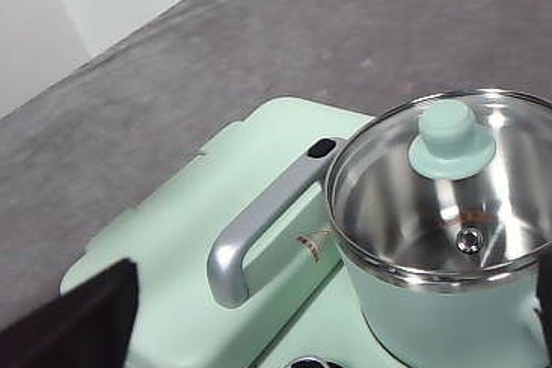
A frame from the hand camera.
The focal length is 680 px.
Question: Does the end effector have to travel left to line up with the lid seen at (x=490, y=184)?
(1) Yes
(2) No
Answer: 2

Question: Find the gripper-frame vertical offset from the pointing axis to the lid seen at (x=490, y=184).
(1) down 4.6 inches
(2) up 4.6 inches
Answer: 1

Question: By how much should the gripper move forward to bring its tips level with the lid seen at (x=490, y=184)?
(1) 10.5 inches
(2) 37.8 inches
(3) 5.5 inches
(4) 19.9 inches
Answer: 1

